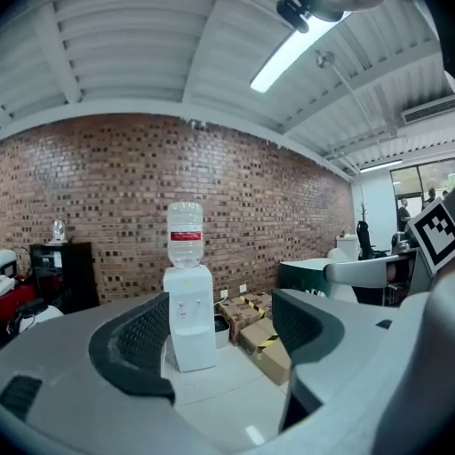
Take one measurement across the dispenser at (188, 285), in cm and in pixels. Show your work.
Real size ≈ 29.7 cm
Opposite edges: (163, 289), (213, 283)
Apparent size = √((213 − 163)² + (289 − 283)²) = 50 px
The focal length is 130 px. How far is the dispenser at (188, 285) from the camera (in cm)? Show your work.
Depth = focal length × real size ÷ apparent size = 130 × 29.7 ÷ 50 = 77.2 cm
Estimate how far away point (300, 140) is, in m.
2.351
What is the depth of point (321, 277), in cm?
120.5
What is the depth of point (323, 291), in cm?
123.7
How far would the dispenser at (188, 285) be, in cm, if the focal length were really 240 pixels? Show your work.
Depth = focal length × real size ÷ apparent size = 240 × 29.7 ÷ 50 = 142.6 cm
